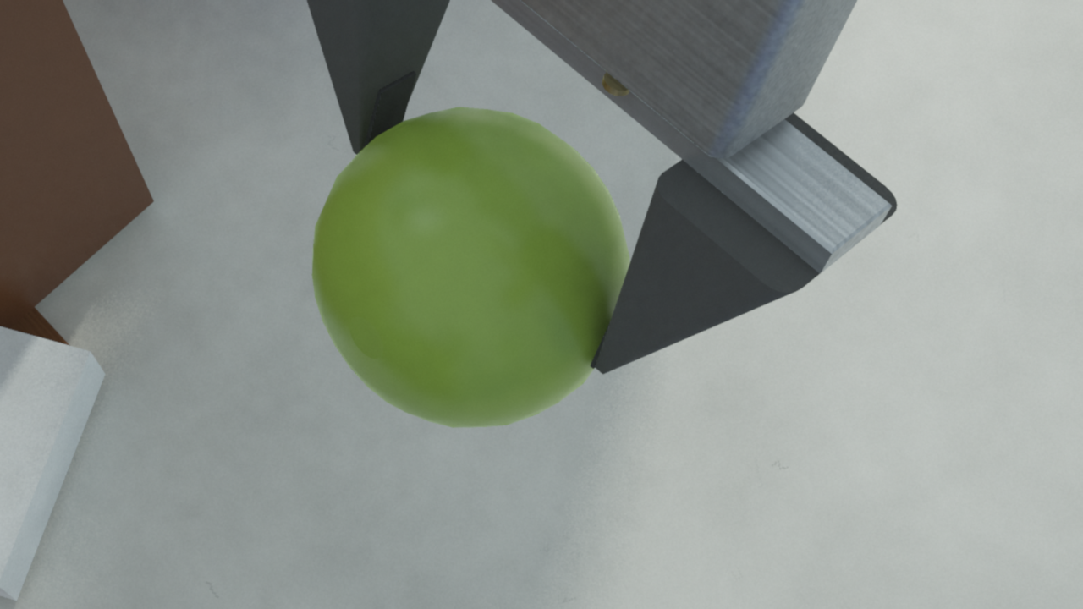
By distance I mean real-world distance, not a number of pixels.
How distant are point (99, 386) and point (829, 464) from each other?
0.730 feet

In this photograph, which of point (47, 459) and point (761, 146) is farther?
point (47, 459)

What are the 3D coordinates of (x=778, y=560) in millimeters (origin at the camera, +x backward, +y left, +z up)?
(-531, -70, -76)

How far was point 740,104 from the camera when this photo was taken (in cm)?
27.6

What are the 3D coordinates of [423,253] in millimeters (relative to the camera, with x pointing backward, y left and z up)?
(-324, 21, 9)

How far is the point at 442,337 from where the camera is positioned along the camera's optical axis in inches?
12.87

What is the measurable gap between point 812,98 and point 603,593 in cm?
17.8

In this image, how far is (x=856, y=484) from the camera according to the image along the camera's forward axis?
21.24 inches

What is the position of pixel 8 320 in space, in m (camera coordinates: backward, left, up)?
(-0.546, 0.163, -0.005)

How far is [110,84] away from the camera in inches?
23.02

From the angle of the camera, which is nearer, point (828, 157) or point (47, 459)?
point (828, 157)

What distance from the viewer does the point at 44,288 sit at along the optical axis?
0.55 m

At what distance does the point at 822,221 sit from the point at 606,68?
0.140 ft

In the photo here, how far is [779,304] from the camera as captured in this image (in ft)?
1.84

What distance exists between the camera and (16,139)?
1.576 ft

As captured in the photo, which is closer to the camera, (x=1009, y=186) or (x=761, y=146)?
(x=761, y=146)

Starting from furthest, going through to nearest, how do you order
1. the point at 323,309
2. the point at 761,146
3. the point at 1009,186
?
the point at 1009,186, the point at 323,309, the point at 761,146

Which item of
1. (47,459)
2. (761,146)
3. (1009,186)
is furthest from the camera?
(1009,186)

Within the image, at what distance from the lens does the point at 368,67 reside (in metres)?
0.34

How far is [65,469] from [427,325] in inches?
9.58

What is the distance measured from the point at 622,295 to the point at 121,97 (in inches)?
12.27

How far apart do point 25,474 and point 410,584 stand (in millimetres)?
115

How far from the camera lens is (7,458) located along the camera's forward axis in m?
0.52
